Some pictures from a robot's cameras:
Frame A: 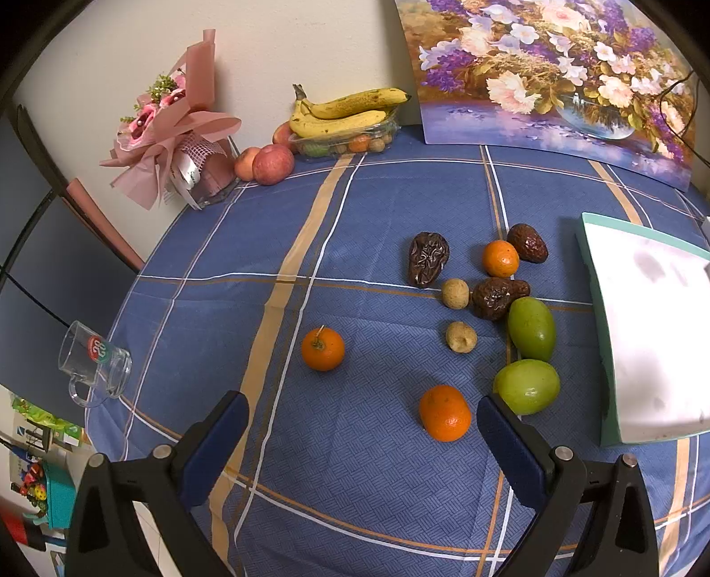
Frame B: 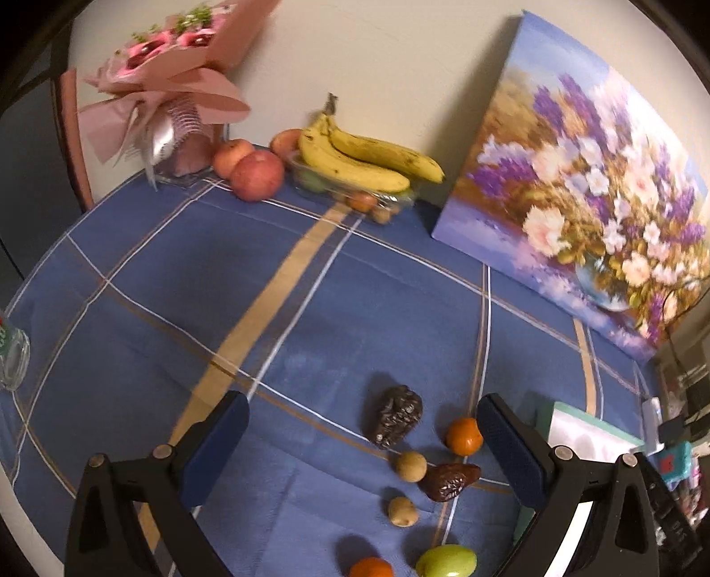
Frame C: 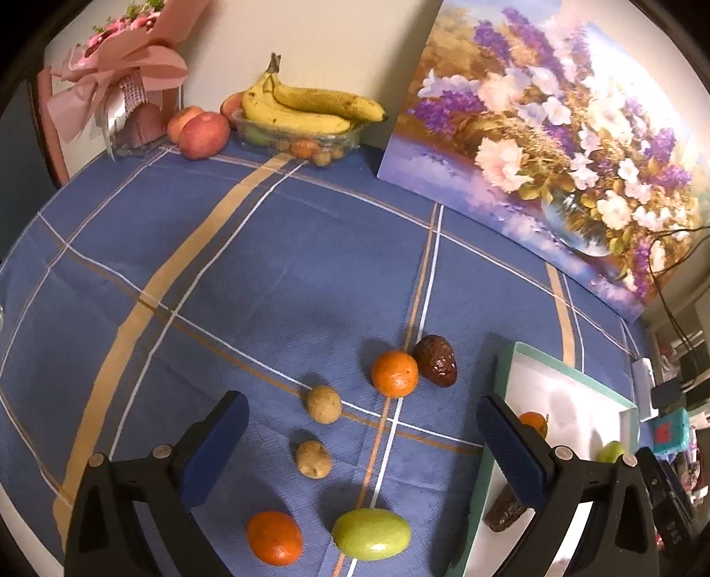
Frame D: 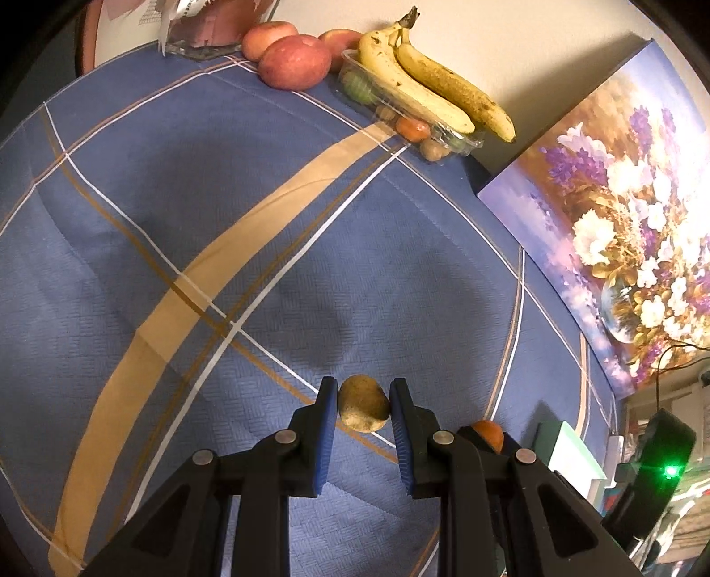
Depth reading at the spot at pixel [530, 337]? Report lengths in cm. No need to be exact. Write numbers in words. Twenty-five centimetres.
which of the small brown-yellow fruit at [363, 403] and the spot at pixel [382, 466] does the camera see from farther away The spot at pixel [382, 466].
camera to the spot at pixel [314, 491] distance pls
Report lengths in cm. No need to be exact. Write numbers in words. Six centimetres.
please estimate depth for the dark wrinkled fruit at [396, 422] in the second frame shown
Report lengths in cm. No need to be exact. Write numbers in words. Nineteen centimetres.
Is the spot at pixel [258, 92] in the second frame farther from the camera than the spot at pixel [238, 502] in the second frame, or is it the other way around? The spot at pixel [258, 92] in the second frame.
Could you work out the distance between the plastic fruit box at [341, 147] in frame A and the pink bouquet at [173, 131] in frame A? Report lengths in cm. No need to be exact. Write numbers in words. Twenty-eight centimetres.
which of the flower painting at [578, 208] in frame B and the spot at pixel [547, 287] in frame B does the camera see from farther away The spot at pixel [547, 287] in frame B.
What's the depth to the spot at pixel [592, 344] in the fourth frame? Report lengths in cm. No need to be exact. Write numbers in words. Thirty-four centimetres.
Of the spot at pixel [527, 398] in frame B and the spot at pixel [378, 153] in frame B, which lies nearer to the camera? The spot at pixel [527, 398] in frame B.
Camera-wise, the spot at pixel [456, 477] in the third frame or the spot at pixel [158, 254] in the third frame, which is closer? The spot at pixel [456, 477] in the third frame.
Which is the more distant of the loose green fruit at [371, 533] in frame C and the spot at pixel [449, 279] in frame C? The spot at pixel [449, 279] in frame C.
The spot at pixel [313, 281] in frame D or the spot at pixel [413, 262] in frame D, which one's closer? The spot at pixel [313, 281] in frame D.
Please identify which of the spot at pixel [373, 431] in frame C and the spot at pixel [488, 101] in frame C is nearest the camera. The spot at pixel [373, 431] in frame C.
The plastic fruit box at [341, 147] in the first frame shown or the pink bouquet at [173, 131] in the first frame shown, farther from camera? The plastic fruit box.
